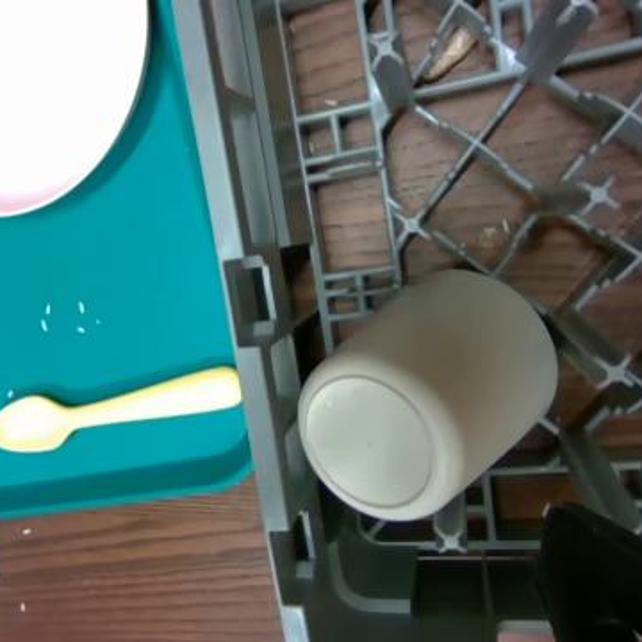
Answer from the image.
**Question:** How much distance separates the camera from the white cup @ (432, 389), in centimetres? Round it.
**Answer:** 16

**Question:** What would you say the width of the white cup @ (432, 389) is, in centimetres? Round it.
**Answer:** 6

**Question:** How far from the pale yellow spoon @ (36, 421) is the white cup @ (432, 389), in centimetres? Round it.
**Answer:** 25

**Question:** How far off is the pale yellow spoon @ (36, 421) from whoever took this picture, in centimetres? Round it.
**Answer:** 33

